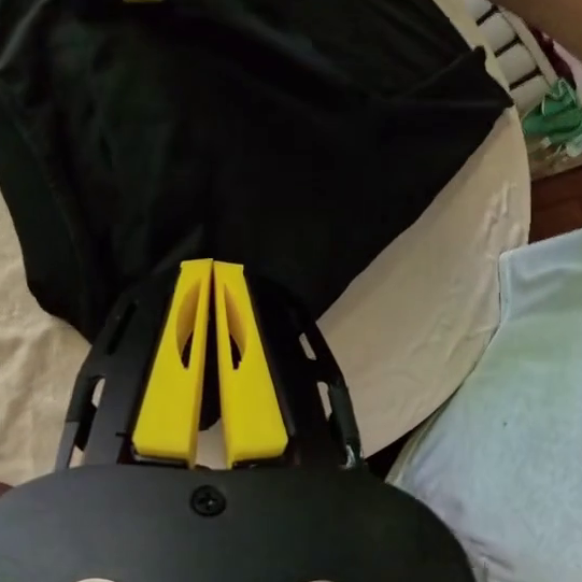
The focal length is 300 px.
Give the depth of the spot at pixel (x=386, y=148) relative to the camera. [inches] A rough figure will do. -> 9 inches.
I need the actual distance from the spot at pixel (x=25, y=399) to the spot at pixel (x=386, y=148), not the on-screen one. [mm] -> 303 millimeters.
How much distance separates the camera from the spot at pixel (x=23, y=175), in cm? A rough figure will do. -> 11 centimeters.
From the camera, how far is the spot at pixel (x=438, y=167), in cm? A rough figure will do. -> 26 centimeters.
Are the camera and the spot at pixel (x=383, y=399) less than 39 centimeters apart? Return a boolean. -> True
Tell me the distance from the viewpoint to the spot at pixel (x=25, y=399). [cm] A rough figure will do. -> 11 centimeters.
